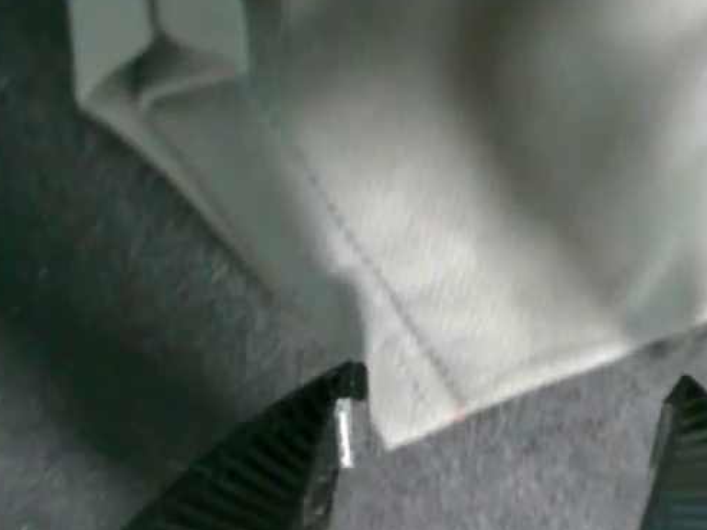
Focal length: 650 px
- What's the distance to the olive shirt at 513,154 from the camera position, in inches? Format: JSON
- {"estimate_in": 4.7}
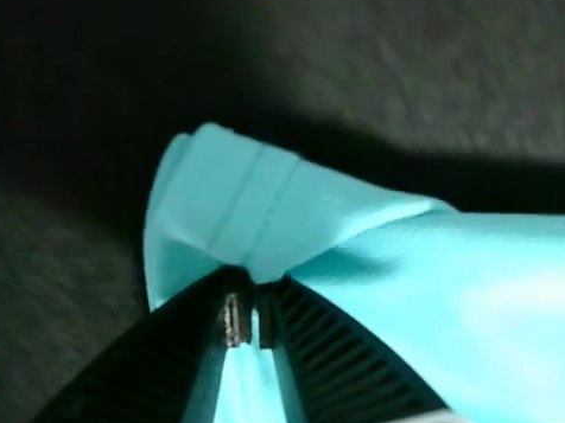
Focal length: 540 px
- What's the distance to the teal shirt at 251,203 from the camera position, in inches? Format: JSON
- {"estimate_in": 5.1}
